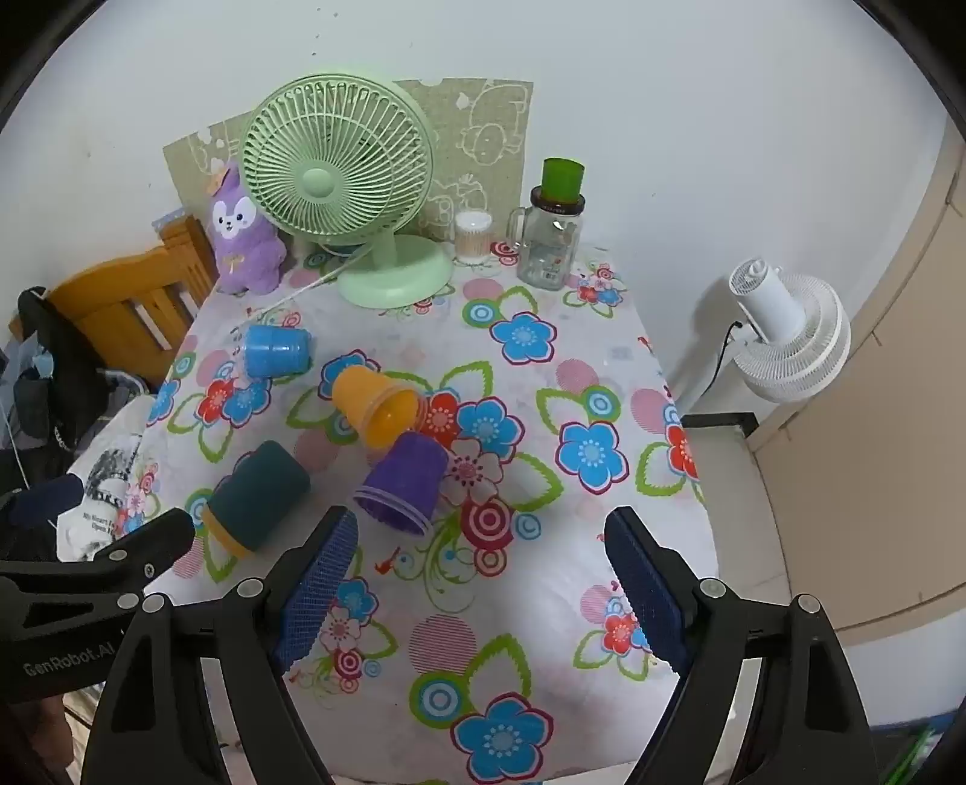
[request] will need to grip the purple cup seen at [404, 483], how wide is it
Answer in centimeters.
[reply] About 6.1 centimeters, judging by the image.
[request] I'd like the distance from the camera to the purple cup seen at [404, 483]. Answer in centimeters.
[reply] Depth: 28.6 centimeters.
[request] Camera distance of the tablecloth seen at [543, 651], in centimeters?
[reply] 27.1 centimeters or so.
